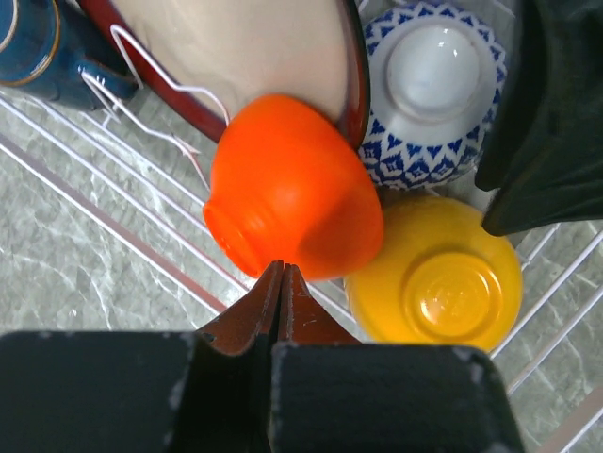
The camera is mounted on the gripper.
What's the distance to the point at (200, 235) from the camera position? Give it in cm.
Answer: About 29.7cm from the camera.
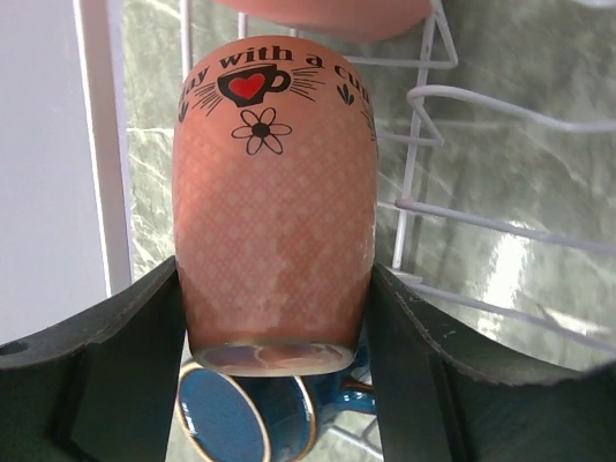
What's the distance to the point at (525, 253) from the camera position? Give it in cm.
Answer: About 20.1cm from the camera.
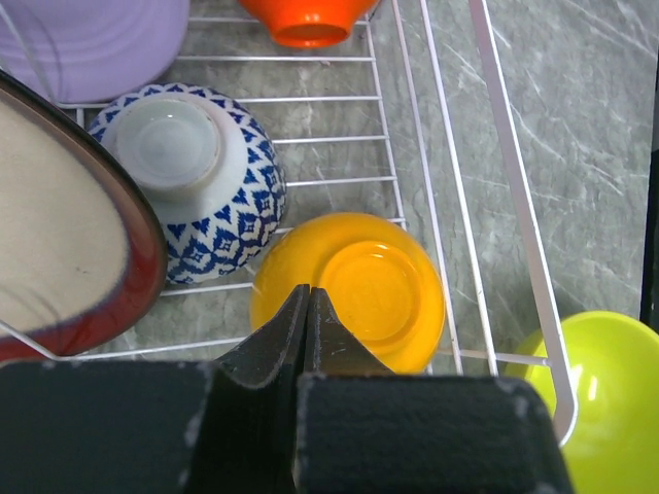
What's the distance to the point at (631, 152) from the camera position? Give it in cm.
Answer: About 32.9cm from the camera.
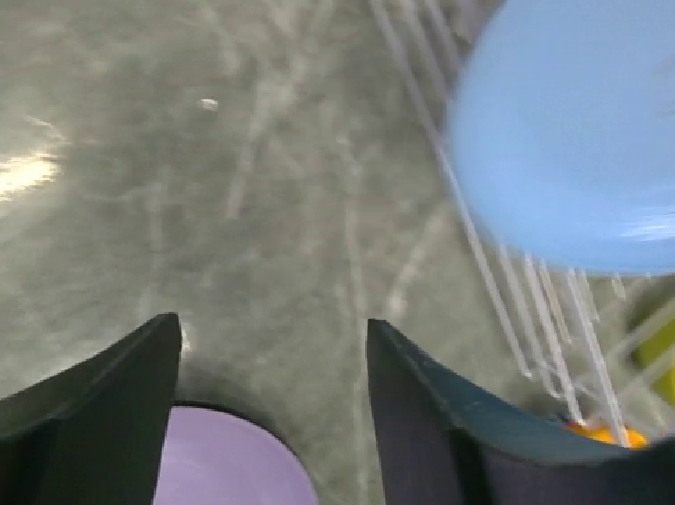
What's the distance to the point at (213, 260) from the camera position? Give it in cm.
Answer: About 32.0cm from the camera.
